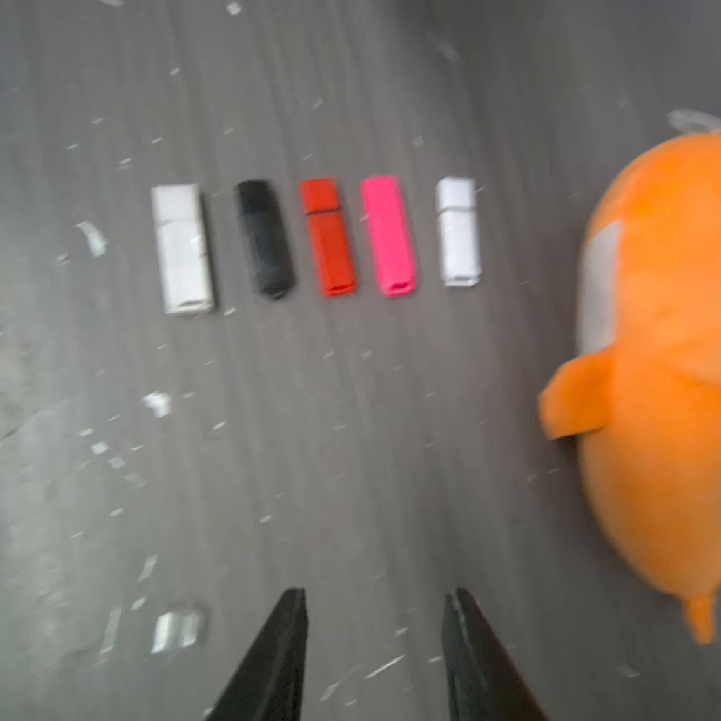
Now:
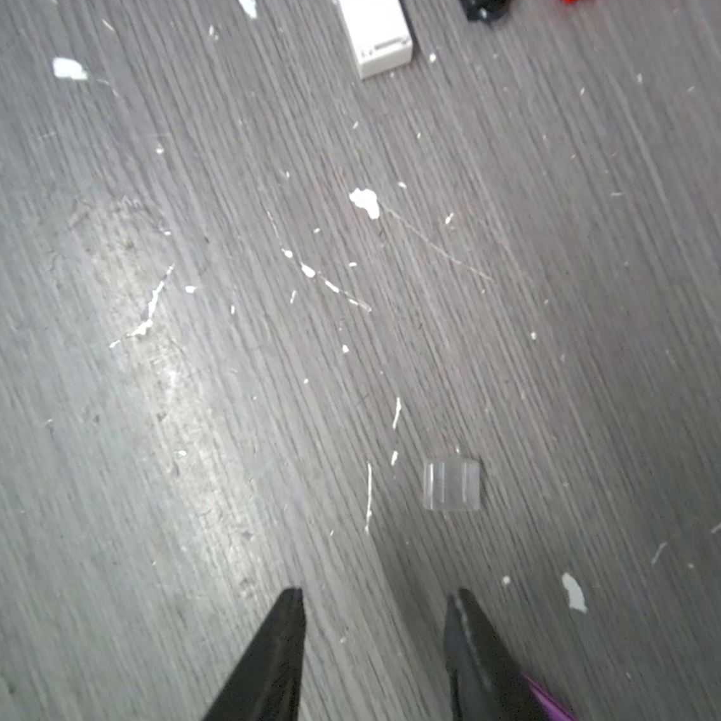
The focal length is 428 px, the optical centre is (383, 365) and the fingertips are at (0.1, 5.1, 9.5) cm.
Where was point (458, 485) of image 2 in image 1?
[179, 634]
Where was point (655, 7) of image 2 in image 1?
[383, 312]
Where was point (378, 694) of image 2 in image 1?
out of view
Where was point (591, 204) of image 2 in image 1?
[321, 432]
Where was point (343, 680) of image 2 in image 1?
out of view
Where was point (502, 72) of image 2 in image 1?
[276, 333]
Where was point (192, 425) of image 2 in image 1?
out of view
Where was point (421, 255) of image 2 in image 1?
[191, 449]
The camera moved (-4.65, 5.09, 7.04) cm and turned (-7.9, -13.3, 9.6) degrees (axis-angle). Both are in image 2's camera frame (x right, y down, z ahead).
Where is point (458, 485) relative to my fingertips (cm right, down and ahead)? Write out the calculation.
In image 1: (179, 634)
Lens distortion: small
With the camera's turn undone = (179, 634) rotated by (7.9, 13.3, -9.6) degrees = (336, 562)
Shift in x = 336 - 458 = -122 px
Pixels from centre = 336 - 383 = -47 px
Depth = (focal length * move right - pixels from centre * move ahead) / shift = (428 * (-4.65) - (-47) * 7.04) / (-122) = (-1990.2 - (-330.88)) / (-122) = -1659.32 / (-122) = 13.6 cm
Right of the camera ~ 2.4 cm
Down from the camera ~ 3.6 cm
From the fingertips = (right, down, depth) - fingertips = (2.4, 3.6, 13.6) - (0.1, 5.1, 9.5) = (2.3, -1.5, 4.1) cm
Between the fingers? no
